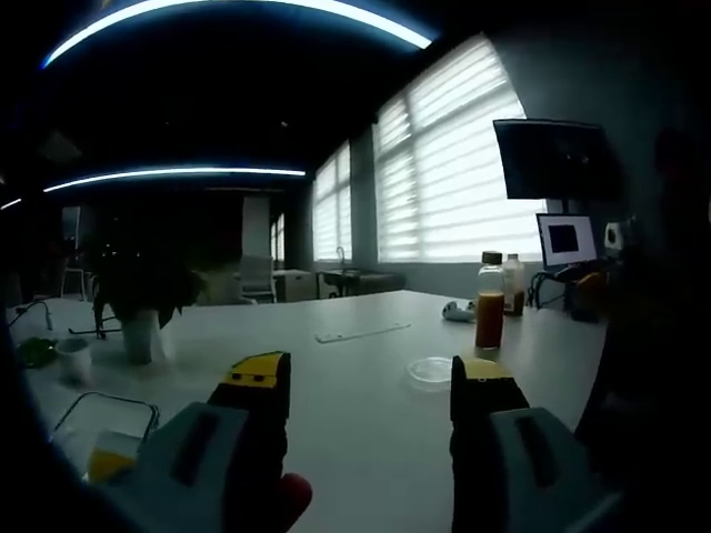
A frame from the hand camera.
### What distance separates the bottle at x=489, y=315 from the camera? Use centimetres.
47.6 centimetres

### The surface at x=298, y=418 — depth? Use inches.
11.3 inches

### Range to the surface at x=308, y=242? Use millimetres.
4859 millimetres

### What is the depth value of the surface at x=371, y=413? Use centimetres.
30.4 centimetres

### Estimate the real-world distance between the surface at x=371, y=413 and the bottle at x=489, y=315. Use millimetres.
342 millimetres

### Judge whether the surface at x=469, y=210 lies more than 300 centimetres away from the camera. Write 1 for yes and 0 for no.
0

